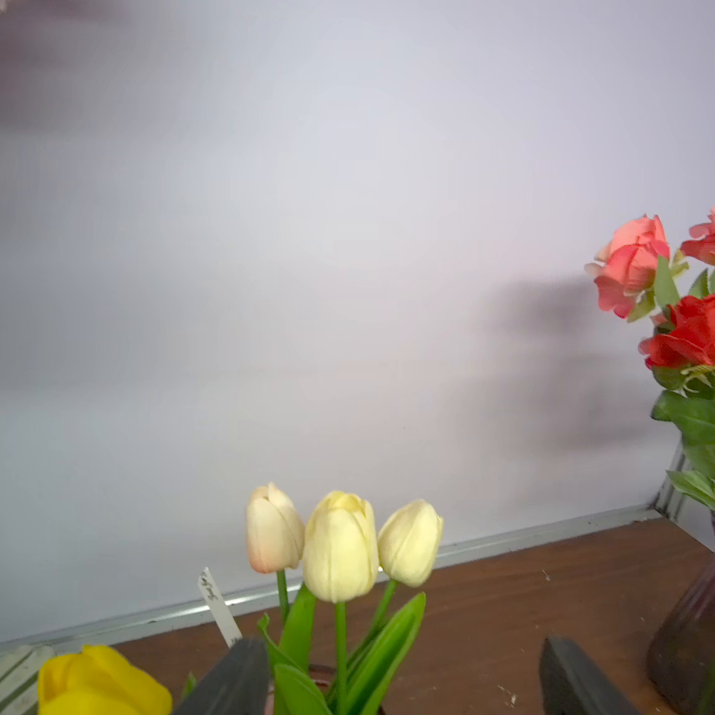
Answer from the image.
<question>In the approach direction, what's the distance between the fingertips and the cream tulip at [275, 522] (inches)? No need to be exact.</question>
<answer>4 inches</answer>
<question>In which direction and by how much should the end effector translate sideways to align with the yellow tulip at [342, 535] (inches)? No need to be exact.</question>
<answer>left: 1 inch</answer>
<question>Looking at the gripper, is the cream tulip at [275, 522] off to its left or its right?</question>
<answer>left</answer>
<question>Along the gripper's pointing direction, how far is the fingertip plane from the yellow tulip at [342, 535] (inches)? No need to be exact.</question>
<answer>3 inches</answer>
